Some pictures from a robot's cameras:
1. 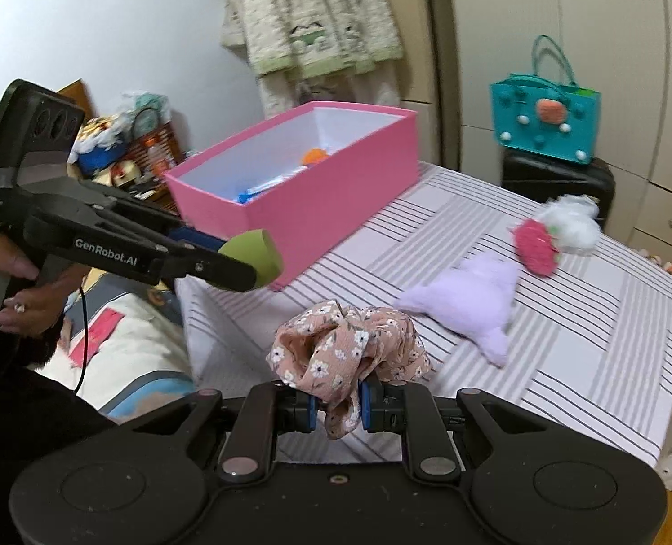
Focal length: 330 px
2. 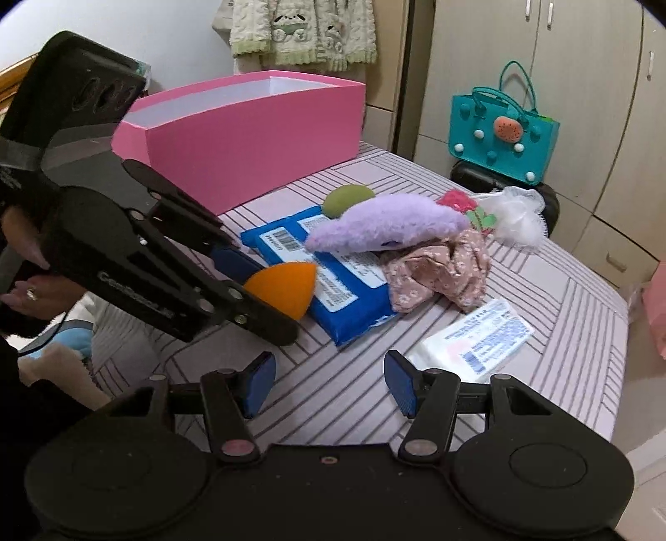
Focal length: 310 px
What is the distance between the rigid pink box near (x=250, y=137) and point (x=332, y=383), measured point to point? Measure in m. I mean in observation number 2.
0.235
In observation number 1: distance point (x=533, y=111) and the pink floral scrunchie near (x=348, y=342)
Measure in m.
0.919
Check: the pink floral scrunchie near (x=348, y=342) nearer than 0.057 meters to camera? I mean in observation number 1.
No
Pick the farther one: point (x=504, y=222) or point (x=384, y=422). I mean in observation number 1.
point (x=504, y=222)
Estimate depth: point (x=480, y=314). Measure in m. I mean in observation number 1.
0.249
